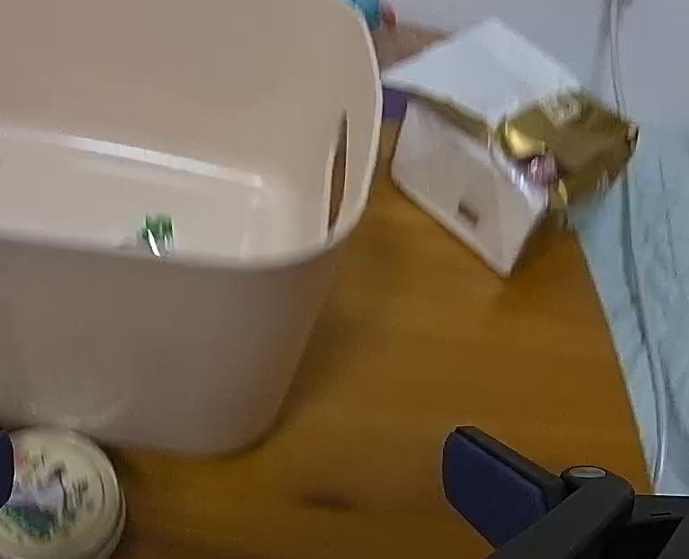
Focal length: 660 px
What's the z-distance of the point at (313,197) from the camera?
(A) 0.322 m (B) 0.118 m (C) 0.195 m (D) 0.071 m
A
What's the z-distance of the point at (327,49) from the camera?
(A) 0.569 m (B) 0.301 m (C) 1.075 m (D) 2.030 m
B
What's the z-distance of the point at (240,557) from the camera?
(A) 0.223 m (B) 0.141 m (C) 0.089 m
A
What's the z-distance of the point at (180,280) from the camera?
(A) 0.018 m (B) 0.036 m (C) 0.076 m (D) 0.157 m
D
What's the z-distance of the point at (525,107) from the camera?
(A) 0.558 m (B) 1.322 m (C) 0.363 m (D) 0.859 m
C
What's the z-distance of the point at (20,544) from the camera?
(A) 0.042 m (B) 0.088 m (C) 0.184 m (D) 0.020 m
C
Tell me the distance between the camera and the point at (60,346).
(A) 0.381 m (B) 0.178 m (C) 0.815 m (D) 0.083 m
B
